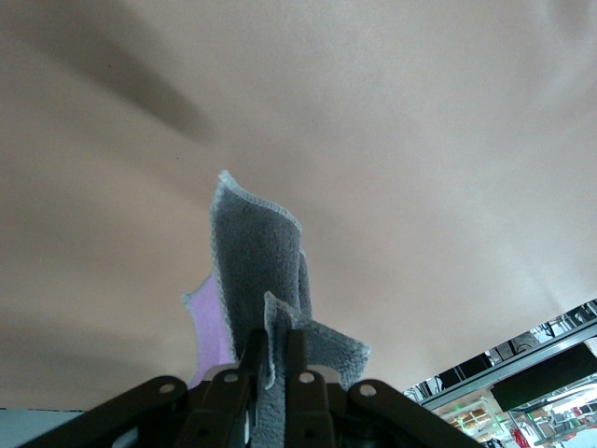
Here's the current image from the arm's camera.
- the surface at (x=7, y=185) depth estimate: 0.37 meters
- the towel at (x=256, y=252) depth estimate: 0.19 meters
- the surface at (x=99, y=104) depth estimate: 0.33 meters
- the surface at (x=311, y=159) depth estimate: 0.45 meters
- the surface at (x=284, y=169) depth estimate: 0.45 meters
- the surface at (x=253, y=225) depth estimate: 0.19 meters
